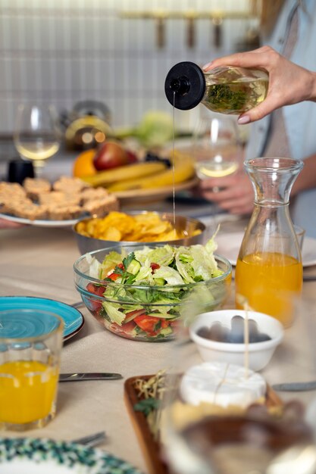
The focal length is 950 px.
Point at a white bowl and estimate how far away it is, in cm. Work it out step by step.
Pixel: (237, 349)
Edge pixels: (190, 335), (280, 342)
Apparent span = √((280 − 190)² + (342 − 335)²) = 90 px
Physical span ≈ 10.0 cm
Distance from the camera = focal length × physical span / apparent span = 950 × 10.0 / 90 = 105.6 cm
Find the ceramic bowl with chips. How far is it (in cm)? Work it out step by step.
Pixel: (136, 235)
Edge pixels: (76, 235), (204, 227)
Apparent span = √((204 − 76)² + (235 − 227)²) = 128 px
Physical span ≈ 22.3 cm
Distance from the camera = focal length × physical span / apparent span = 950 × 22.3 / 128 = 165.5 cm
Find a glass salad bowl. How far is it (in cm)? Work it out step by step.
Pixel: (151, 286)
Edge pixels: (79, 292), (229, 280)
Apparent span = √((229 − 79)² + (292 − 280)²) = 150 px
Physical span ≈ 20.8 cm
Distance from the camera = focal length × physical span / apparent span = 950 × 20.8 / 150 = 131.7 cm
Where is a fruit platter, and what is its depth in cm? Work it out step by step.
Pixel: (135, 170)
Edge pixels: (74, 166), (195, 176)
Apparent span = √((195 − 74)² + (176 − 166)²) = 121 px
Physical span ≈ 28.7 cm
Distance from the camera = focal length × physical span / apparent span = 950 × 28.7 / 121 = 225.3 cm
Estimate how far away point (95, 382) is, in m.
1.213
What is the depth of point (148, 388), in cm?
114.4
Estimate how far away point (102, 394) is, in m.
1.184
